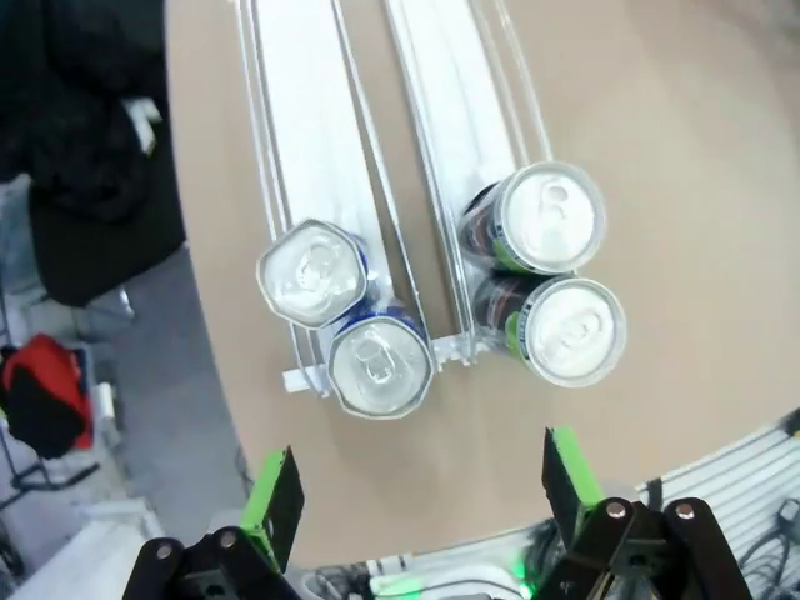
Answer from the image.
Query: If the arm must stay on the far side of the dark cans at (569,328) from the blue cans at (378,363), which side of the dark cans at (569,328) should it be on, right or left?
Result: right
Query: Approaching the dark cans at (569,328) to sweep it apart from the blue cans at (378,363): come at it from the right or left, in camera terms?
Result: left
